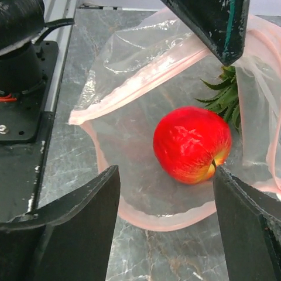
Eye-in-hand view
(1) If I wanted my jaws lined up with the red apple located at column 192, row 145, how far would I slide sideways in cm? Count right as positive.
Solution: 2.3
(2) Is the gripper going to be short of the red apple located at column 192, row 145 even after moving 14 cm in the direction it points? Yes or no?
Solution: No
